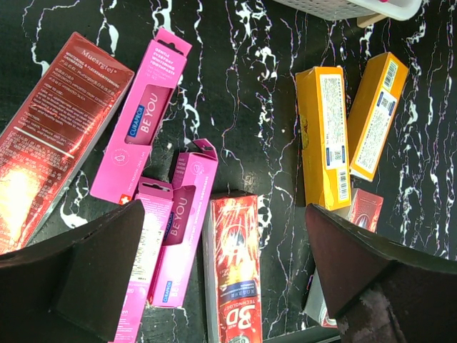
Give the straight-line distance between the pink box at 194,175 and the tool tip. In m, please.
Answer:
0.140 m
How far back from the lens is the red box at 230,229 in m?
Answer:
0.304 m
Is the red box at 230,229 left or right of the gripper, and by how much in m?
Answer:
Right: 0.003 m
